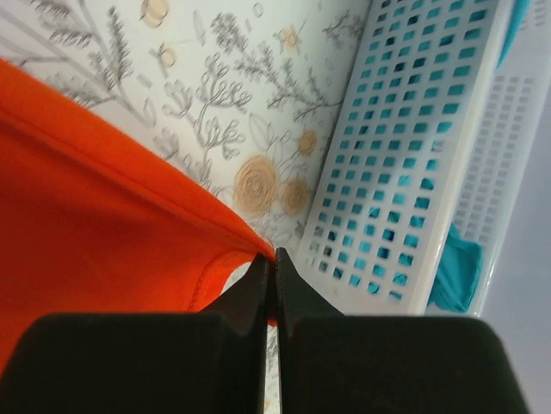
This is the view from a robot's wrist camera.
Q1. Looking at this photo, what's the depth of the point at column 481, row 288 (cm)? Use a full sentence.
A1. The range from the camera to the point at column 481, row 288 is 35.5 cm.

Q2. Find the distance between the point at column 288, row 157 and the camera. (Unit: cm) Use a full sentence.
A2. In this image, the depth of the point at column 288, row 157 is roughly 22.8 cm.

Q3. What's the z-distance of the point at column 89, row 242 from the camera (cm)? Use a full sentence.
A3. In camera coordinates, the point at column 89, row 242 has a depth of 13.5 cm.

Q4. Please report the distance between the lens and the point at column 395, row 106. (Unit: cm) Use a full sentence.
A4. Measured from the camera, the point at column 395, row 106 is 20.7 cm away.

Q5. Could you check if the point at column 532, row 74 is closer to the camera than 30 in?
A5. Yep

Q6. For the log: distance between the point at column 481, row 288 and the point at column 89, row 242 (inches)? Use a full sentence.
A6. As the crow flies, the point at column 481, row 288 to the point at column 89, row 242 is 14.7 in.

